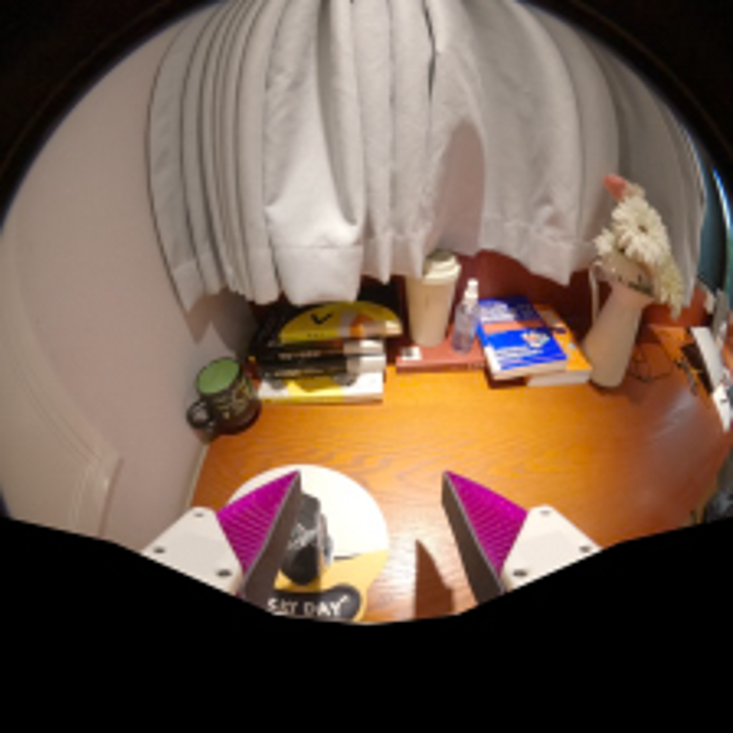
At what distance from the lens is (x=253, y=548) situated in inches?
3.22

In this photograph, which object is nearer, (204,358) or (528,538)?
(528,538)

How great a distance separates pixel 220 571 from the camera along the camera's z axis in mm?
62

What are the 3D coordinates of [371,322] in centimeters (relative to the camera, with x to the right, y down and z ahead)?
(0.7, -7.1, 46.6)

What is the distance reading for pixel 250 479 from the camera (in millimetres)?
373

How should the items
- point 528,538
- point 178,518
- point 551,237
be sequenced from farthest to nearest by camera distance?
1. point 551,237
2. point 178,518
3. point 528,538

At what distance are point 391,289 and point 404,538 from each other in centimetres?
43.1

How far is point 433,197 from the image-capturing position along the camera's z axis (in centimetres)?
31.2

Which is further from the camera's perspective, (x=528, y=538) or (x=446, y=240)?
(x=446, y=240)

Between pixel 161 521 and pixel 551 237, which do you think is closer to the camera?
pixel 161 521

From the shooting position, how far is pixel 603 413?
1.251 ft

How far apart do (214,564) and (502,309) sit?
1.971 feet

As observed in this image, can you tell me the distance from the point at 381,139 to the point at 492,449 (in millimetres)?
431

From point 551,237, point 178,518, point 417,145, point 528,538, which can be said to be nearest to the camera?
point 528,538

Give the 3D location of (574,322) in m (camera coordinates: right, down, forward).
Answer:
(0.497, -0.104, 0.549)

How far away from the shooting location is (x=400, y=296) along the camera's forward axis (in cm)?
51.6

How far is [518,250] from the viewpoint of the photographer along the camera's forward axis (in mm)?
430

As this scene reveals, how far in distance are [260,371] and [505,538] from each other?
46.7 centimetres

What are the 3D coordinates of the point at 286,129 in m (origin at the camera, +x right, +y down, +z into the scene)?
(-0.091, -0.267, 0.227)

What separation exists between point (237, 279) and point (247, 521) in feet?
1.120

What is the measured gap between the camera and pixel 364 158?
0.252 meters

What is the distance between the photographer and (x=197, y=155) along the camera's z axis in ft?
0.838

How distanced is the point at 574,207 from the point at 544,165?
0.254 feet
